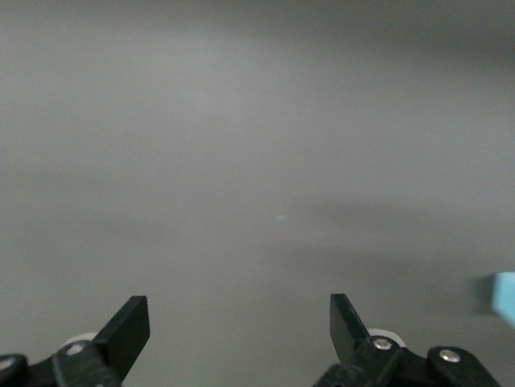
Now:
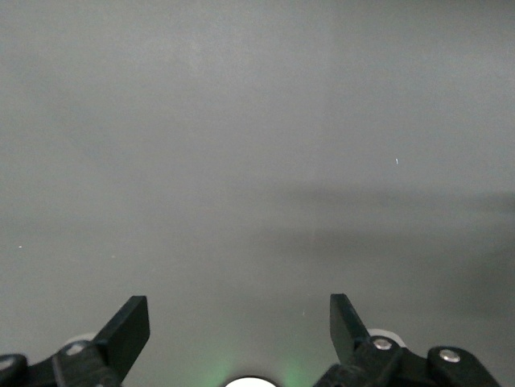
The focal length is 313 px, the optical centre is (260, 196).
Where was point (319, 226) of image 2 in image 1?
[202, 279]
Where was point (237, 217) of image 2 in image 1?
[120, 261]
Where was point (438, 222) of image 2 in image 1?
[329, 287]
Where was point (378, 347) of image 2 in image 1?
on the gripper
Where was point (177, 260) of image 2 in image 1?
[61, 300]
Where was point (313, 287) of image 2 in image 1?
[198, 343]
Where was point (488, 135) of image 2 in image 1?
[379, 197]
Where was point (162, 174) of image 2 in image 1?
[46, 211]
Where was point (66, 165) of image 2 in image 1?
out of view
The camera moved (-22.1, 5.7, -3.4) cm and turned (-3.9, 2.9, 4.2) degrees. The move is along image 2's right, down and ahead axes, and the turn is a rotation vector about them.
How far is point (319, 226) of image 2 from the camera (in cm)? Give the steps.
In image 1: (202, 279)
Lens distortion: small
Corrected for the turn = (202, 279) rotated by (3.9, -2.9, -4.2) degrees = (192, 262)
Disparity in x = 192 - 319 = -127 px
Pixels from centre = 192 - 260 = -68 px
Depth = (focal length × move right - pixels from centre × move ahead) / disparity = (313 × (-22.1) - (-68) × (-3.4)) / (-127) = (-6917.3 - 231.2) / (-127) = -7148.5 / (-127) = 56.3 cm
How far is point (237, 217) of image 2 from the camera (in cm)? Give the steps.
In image 1: (120, 261)
Lens distortion: small
Corrected for the turn = (120, 261) rotated by (3.9, -2.9, -4.2) degrees = (107, 251)
Disparity in x = 107 - 237 = -130 px
Pixels from centre = 107 - 260 = -153 px
Depth = (focal length × move right - pixels from centre × move ahead) / disparity = (313 × (-22.1) - (-153) × (-3.4)) / (-130) = (-6917.3 - 520.2) / (-130) = -7437.5 / (-130) = 57.2 cm
